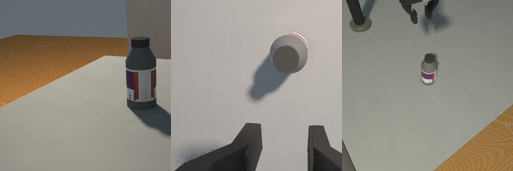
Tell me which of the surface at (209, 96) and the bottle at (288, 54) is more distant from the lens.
surface at (209, 96)
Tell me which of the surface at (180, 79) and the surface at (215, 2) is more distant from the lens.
surface at (180, 79)
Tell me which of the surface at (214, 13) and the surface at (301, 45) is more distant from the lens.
surface at (214, 13)
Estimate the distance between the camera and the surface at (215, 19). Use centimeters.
34.1
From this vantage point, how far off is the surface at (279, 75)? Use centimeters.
34.0
